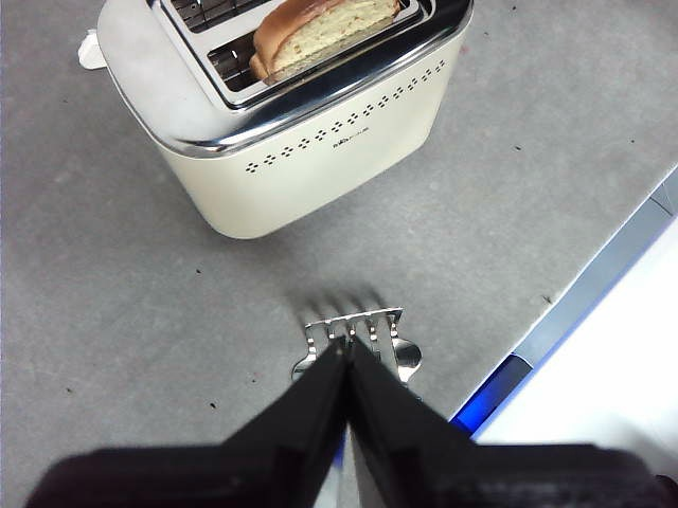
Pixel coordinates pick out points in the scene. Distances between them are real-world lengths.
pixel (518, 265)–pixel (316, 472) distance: 42 cm.
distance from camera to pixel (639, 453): 42 cm.
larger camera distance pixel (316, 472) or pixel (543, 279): Pixel (543, 279).
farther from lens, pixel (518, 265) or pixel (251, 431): Pixel (518, 265).
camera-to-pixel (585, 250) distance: 48 cm.
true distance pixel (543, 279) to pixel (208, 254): 32 cm.
